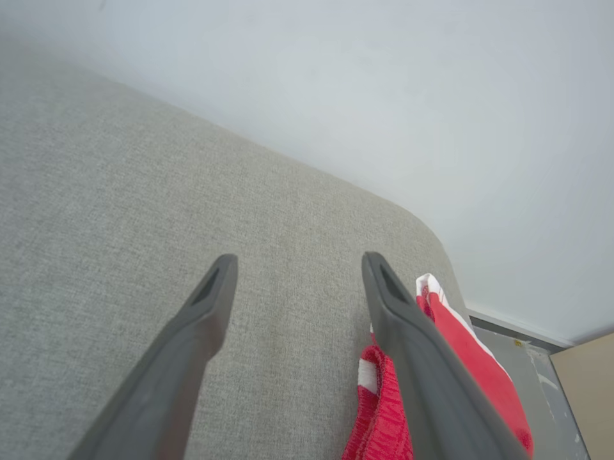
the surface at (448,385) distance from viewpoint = 2.4in
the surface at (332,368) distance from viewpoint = 7.4in
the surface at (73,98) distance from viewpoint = 9.2in
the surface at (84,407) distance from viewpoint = 4.8in
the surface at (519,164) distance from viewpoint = 18.1in
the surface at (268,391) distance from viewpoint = 6.3in
